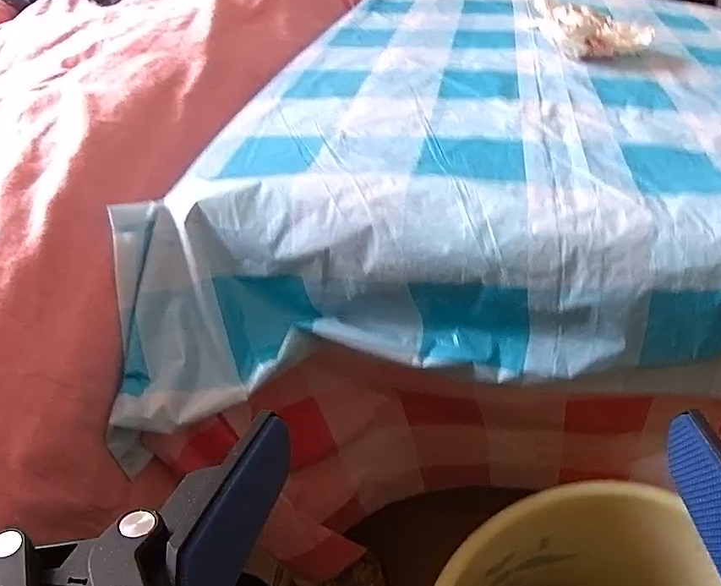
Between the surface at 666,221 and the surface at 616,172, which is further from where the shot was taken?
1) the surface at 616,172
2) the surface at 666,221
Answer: 1
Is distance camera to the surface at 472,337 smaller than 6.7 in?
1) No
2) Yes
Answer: 1
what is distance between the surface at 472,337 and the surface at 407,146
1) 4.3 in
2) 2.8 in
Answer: 1
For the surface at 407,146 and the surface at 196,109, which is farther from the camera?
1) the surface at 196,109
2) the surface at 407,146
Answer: 1
